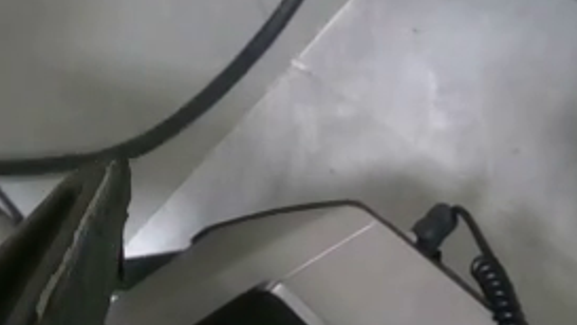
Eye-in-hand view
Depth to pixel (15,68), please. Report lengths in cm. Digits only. 72.5
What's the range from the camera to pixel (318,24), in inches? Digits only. 35.8
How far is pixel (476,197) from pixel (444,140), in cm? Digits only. 8.1
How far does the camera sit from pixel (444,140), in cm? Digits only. 78.1
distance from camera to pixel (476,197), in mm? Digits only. 738
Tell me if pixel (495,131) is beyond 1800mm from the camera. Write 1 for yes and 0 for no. 0
